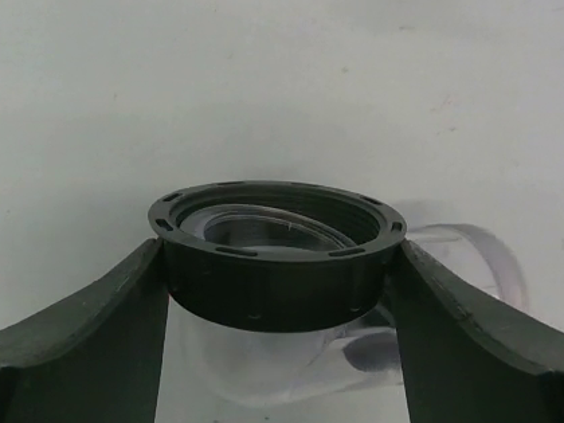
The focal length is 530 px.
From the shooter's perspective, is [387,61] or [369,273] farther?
[387,61]

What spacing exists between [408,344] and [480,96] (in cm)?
17.0

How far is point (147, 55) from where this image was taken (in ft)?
0.603

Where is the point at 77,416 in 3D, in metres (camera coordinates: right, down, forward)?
(-0.031, 0.031, 0.081)

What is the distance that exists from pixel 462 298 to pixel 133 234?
0.380 ft

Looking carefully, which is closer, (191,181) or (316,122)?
(191,181)

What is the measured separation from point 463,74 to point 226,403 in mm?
184

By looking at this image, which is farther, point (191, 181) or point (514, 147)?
point (514, 147)

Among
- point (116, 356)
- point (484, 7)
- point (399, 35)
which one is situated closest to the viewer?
point (116, 356)

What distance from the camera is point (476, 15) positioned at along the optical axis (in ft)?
0.851

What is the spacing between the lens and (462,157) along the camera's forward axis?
24.8 centimetres

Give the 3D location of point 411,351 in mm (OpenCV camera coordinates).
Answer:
(31, 33, 126)

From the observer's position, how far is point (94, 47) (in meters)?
0.176

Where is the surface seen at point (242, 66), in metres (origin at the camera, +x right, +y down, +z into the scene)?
(-0.015, -0.056, 0.200)

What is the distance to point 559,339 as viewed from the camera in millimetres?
81

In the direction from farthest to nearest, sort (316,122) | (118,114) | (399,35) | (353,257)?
(399,35) > (316,122) > (118,114) > (353,257)

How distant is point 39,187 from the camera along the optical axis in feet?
0.545

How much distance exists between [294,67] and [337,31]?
0.028 meters

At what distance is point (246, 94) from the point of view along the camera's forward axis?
0.200 metres

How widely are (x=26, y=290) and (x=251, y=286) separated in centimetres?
8.1

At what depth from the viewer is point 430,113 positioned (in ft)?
0.791

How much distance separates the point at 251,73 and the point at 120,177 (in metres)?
0.065

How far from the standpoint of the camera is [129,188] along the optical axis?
0.586ft
